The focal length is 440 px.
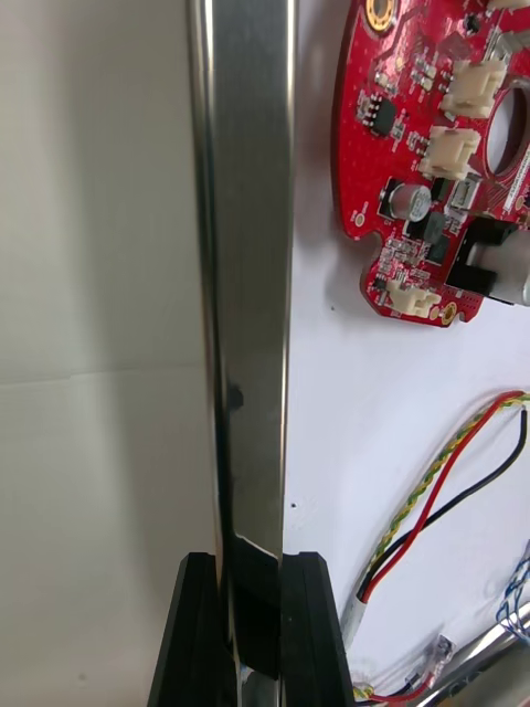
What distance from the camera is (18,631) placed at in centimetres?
15.7

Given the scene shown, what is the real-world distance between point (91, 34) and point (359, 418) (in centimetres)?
14.0

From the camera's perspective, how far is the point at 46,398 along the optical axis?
12.5cm

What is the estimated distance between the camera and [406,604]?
0.771 feet

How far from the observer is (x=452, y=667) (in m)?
0.288

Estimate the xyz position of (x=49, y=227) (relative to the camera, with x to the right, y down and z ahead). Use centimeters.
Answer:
(-5.1, -3.1, 10.7)

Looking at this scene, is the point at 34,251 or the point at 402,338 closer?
the point at 34,251

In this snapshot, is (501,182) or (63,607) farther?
(63,607)

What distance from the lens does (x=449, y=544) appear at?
0.223 metres

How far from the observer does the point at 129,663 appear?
183 mm

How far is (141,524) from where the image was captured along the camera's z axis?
0.154 meters

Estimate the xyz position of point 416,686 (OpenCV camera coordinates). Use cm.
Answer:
(10.6, 21.8, 28.2)

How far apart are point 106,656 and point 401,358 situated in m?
0.168

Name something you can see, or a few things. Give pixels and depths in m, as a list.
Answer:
- board (432, 165): 0.119 m

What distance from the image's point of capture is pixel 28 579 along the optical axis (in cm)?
14.9

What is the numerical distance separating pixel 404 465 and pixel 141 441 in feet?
0.367

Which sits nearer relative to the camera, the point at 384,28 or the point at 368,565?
the point at 384,28

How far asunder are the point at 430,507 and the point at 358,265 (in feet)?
0.425
